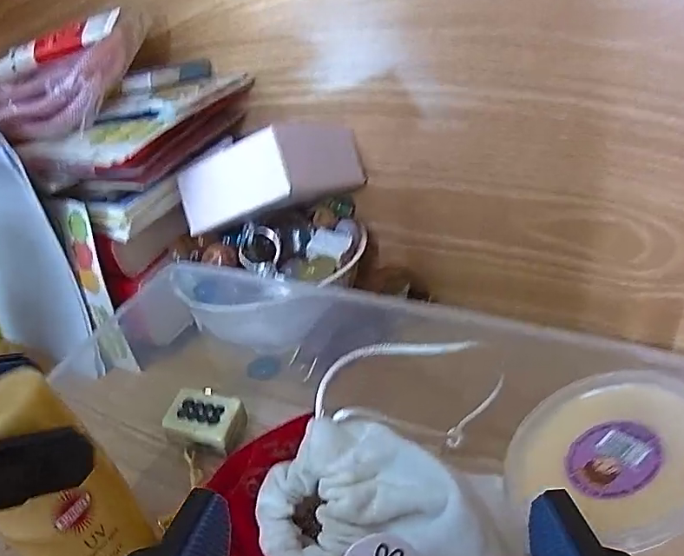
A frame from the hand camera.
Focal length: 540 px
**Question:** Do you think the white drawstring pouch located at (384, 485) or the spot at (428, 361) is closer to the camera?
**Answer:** The white drawstring pouch located at (384, 485) is closer.

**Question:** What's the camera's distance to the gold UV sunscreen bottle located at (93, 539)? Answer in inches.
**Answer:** That's 5.9 inches.

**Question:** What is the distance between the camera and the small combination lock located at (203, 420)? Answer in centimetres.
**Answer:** Roughly 23.4 centimetres from the viewpoint.

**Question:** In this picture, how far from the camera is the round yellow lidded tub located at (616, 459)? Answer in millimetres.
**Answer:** Somewhere near 128 millimetres.

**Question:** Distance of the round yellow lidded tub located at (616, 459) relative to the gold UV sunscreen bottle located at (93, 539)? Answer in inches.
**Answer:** About 6.6 inches apart.

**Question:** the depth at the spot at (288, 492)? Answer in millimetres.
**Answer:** Looks like 168 millimetres.

